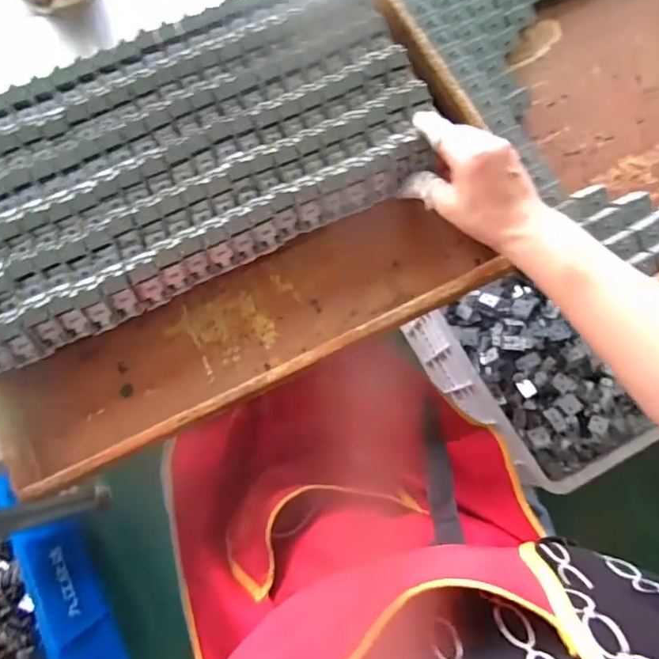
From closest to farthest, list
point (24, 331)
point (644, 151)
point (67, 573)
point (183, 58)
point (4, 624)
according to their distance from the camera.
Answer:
1. point (24, 331)
2. point (183, 58)
3. point (644, 151)
4. point (4, 624)
5. point (67, 573)

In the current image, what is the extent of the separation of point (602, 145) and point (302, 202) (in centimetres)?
33.5

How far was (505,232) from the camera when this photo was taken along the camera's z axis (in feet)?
1.348

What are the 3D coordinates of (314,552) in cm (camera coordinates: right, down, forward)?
(-1.4, 18.1, 43.3)

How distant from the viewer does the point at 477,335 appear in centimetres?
97.4

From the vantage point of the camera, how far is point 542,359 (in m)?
0.946

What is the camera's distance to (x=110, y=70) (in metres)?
0.496

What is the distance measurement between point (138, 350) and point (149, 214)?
0.425 ft

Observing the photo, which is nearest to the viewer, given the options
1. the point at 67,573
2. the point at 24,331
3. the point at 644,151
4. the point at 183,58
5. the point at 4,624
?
the point at 24,331

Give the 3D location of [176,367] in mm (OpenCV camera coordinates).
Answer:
(-148, 34, 477)

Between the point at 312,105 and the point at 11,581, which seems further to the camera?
the point at 11,581

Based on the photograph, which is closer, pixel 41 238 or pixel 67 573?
pixel 41 238

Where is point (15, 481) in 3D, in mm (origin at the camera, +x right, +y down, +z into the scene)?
(-273, 129, 437)

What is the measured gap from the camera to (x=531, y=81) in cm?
53.8

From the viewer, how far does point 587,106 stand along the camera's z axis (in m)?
0.541

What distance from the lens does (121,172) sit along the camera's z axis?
0.448 meters

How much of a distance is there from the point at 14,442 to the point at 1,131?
29.6 centimetres

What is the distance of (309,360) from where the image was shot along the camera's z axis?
44.9 centimetres

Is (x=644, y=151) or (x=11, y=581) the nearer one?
(x=644, y=151)

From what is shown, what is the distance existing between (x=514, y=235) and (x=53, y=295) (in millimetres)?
392

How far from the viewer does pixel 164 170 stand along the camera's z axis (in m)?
0.457

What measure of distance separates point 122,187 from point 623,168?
507 millimetres

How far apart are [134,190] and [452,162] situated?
0.965 ft
